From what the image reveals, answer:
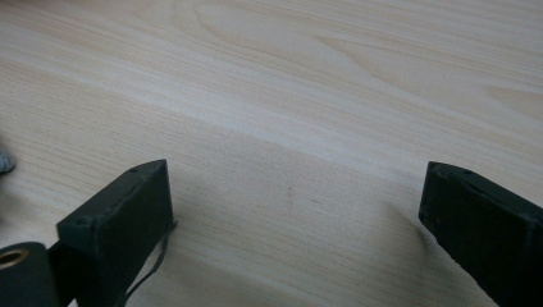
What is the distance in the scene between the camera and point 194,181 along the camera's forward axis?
4.17 inches

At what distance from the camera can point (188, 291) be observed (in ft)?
0.287

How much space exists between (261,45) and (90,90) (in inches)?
3.30

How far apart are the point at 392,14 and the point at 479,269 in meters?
0.144

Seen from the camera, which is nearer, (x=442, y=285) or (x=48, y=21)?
(x=442, y=285)

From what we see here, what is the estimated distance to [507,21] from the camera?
0.160 m

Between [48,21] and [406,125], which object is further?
[48,21]

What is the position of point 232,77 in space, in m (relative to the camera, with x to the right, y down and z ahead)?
(-0.018, -0.036, 0.132)

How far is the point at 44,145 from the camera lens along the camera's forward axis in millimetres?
111

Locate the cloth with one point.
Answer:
(4, 164)

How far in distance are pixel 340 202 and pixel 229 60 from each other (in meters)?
0.086

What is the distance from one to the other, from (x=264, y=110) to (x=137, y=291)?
3.23 inches

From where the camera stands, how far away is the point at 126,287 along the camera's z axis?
64 mm

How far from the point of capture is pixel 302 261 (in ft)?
0.306

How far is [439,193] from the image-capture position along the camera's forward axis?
0.079 metres

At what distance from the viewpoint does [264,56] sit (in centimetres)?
13.9

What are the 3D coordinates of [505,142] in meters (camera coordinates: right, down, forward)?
(0.102, -0.005, 0.120)

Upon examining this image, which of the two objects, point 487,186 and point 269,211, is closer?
point 487,186
